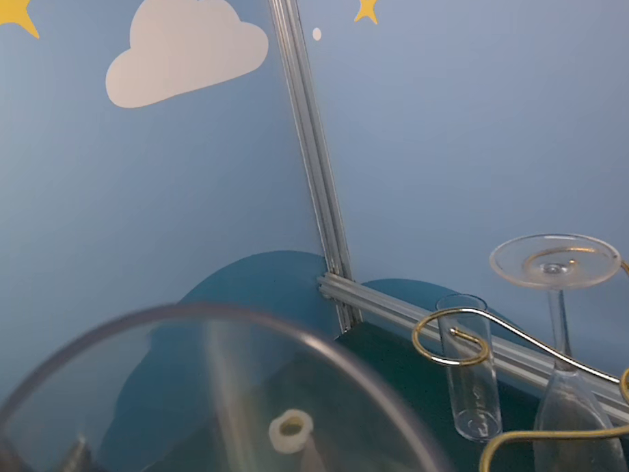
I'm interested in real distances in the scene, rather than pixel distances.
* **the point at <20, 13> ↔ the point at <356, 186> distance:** 24.3in
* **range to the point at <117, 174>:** 27.2in
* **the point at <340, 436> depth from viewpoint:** 3.7in
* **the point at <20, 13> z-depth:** 22.2in
